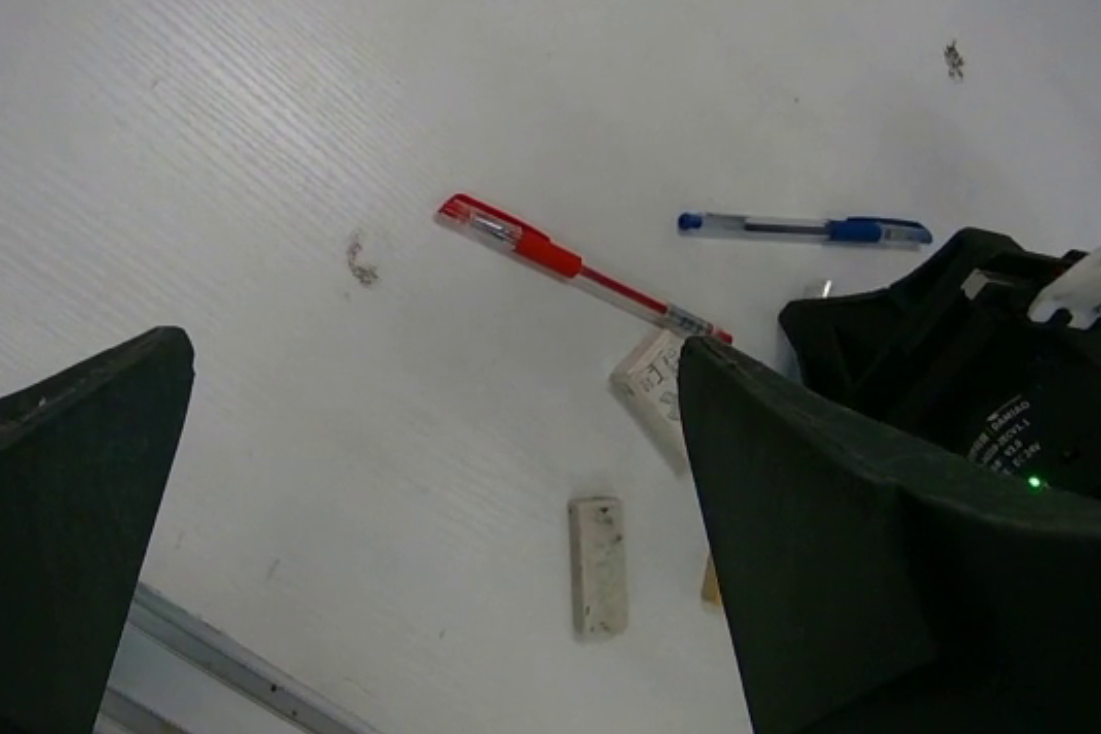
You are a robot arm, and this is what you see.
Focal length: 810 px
(1) Give me a length estimate for the grey-white eraser near (598, 563). In inches, please. Answer in a sentence.
Solution: Measured end to end, the grey-white eraser near (598, 563) is approximately 2in.
(2) The red pen near (572, 264) to the printed white eraser near (654, 376), how far in inches? Answer in a sentence.
Solution: The 3D distance between the red pen near (572, 264) and the printed white eraser near (654, 376) comes to 2in.
